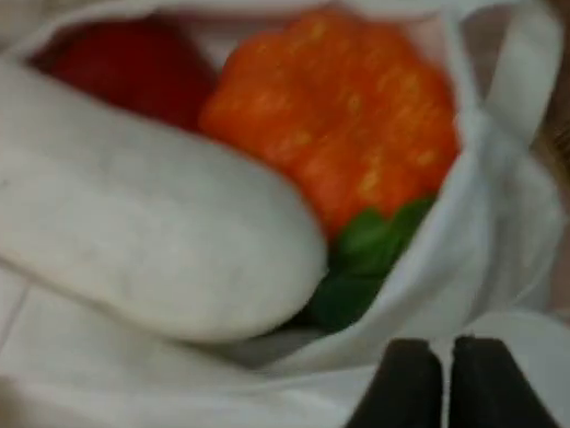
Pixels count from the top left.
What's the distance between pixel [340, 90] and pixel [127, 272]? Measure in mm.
roughly 83 mm
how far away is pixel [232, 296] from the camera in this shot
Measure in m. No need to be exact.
roughly 0.23 m
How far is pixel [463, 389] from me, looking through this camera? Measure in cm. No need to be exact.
roughly 10 cm
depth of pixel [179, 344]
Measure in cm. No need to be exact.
roughly 24 cm
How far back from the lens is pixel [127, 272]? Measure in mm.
roughly 234 mm
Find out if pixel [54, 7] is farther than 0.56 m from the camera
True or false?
false
